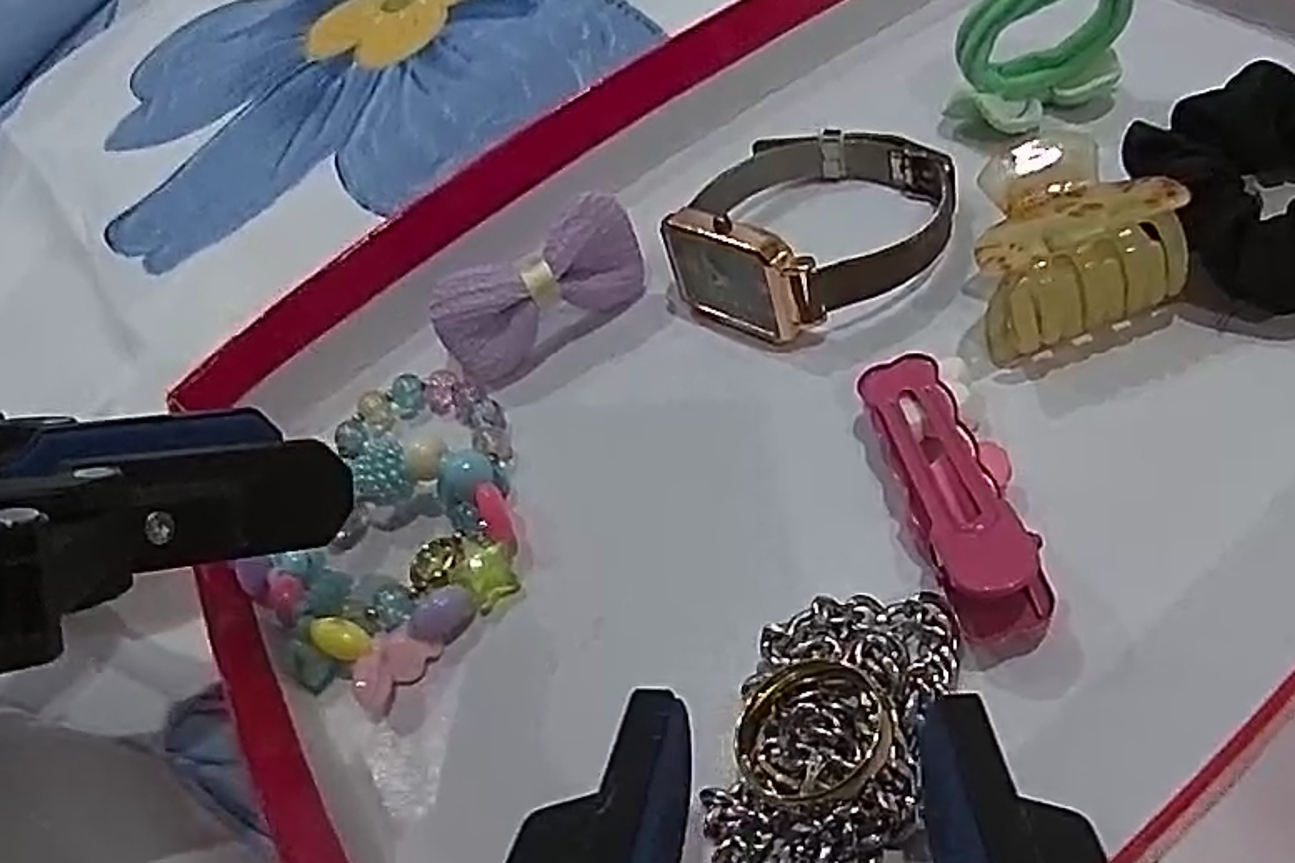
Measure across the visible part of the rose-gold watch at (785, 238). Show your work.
True span: about 6.8 cm
Opposite edges: (675, 292), (951, 159)
Span in the image = sqrt((951 - 675)^2 + (292 - 159)^2) = 306 px
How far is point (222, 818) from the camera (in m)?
0.158
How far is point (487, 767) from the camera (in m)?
0.165
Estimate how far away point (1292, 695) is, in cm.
11.0
